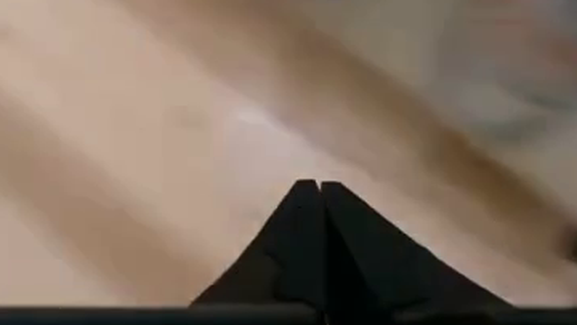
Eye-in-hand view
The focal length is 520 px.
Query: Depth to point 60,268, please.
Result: 23.3 cm
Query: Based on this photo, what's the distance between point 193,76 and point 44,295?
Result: 11.9 cm
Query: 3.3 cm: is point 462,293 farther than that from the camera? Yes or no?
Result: yes
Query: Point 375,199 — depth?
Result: 22.7 cm
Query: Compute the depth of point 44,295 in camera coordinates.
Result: 23.1 cm
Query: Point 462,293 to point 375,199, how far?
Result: 16.3 cm
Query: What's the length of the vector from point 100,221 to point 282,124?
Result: 9.4 cm
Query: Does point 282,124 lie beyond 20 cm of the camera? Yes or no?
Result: yes
